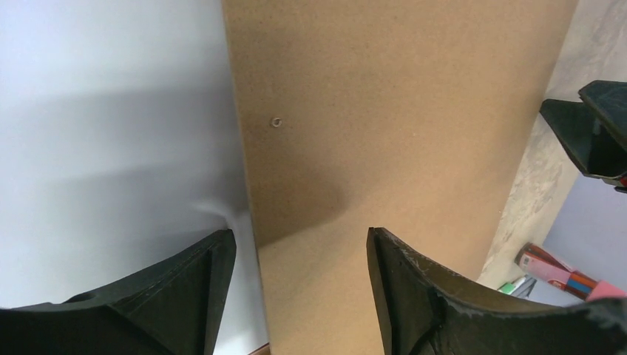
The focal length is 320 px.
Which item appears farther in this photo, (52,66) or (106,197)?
(106,197)

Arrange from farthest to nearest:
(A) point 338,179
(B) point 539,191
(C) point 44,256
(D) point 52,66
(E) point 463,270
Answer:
(B) point 539,191, (E) point 463,270, (A) point 338,179, (C) point 44,256, (D) point 52,66

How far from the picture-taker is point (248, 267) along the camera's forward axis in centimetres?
17.4

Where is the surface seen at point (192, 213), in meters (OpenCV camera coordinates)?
(-0.056, 0.015, 0.141)

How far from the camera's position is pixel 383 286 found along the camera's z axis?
12.6cm

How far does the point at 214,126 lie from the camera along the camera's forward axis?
130 mm

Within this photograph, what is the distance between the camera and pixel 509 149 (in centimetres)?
29.9

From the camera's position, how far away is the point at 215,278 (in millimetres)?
118

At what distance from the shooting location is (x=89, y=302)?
0.209ft

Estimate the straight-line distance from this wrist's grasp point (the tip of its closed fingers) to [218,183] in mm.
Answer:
44

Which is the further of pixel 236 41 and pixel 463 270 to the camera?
pixel 463 270

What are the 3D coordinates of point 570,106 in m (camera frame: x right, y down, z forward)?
(0.235, -0.069, 0.293)

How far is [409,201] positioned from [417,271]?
14.5 cm

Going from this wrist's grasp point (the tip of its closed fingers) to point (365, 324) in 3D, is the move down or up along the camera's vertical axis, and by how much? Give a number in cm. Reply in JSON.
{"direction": "down", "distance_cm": 9.5}

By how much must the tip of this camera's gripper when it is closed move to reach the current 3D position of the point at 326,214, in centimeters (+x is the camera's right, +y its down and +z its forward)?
(1.2, -0.6, 3.2)

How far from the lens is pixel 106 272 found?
5.11 inches

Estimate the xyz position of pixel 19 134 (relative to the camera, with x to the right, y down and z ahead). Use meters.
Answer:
(-0.092, -0.014, 0.096)

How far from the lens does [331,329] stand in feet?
0.767

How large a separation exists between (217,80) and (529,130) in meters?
0.308

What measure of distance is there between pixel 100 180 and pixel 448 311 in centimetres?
12.0

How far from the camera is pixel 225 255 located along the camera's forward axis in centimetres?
13.2

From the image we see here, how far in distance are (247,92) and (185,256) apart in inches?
2.58

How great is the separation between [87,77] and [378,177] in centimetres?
14.9

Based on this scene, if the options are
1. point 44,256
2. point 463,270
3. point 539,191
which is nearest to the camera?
point 44,256

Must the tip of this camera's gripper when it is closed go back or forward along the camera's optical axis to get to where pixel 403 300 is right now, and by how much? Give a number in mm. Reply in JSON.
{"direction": "back", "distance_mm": 50}

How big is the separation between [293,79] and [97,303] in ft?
0.341

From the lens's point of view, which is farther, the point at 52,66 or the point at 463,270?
the point at 463,270
